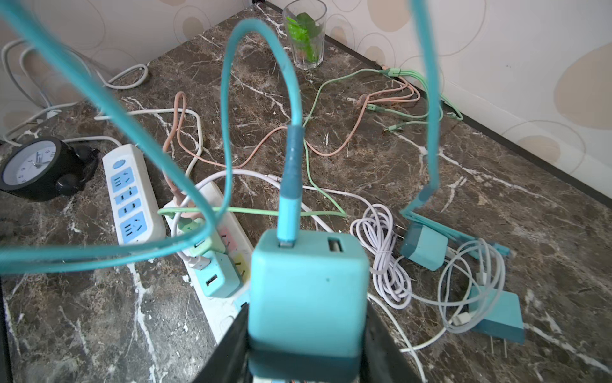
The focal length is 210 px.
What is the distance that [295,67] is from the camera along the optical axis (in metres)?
0.47

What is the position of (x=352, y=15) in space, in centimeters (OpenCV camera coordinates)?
(10.3, -35.6, 46.7)

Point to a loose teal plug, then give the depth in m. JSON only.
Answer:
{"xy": [423, 247], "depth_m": 0.258}

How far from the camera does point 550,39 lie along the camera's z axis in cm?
27.6

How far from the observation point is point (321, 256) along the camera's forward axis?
0.07 metres

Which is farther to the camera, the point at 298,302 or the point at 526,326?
the point at 526,326

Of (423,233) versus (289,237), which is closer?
(289,237)

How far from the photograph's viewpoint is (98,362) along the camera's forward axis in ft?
0.85

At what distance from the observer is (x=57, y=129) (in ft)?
1.46

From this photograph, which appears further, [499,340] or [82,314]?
[82,314]

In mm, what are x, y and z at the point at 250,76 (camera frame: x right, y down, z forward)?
(-120, -233, 469)

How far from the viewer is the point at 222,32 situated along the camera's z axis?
55.5 cm

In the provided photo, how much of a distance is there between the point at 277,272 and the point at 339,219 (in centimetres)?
25.0

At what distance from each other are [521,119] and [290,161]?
1.508ft

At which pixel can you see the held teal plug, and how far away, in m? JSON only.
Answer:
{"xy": [307, 292], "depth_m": 0.069}

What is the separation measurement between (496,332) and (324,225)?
21.1 cm

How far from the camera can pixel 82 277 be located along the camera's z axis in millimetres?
307

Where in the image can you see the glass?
(304,36)

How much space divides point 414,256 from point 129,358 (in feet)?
1.20

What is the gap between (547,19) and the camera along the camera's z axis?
268mm
